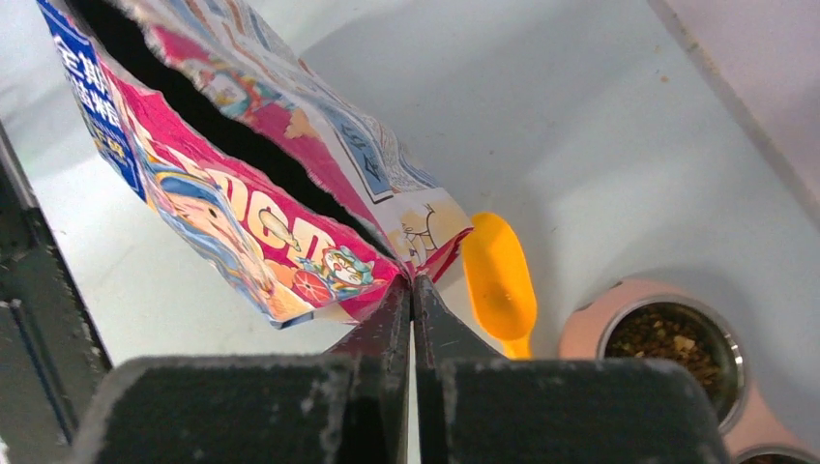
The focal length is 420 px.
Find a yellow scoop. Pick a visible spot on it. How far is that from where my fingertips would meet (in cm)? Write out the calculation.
Where the fingertips would meet: pixel (411, 282), depth ≈ 14.9 cm
Yellow scoop: pixel (499, 284), depth ≈ 41.1 cm
Forward = object depth − fingertip depth = 41.1 − 14.9 = 26.2 cm
Right of the fingertips ≈ 8.5 cm
Down from the fingertips ≈ 3.3 cm
Distance = √(forward² + right² + down²) = √(26.2² + 8.5² + 3.3²) = 27.7 cm
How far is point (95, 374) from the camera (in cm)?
42.4
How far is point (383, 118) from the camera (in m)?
0.46
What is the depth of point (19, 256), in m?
0.44
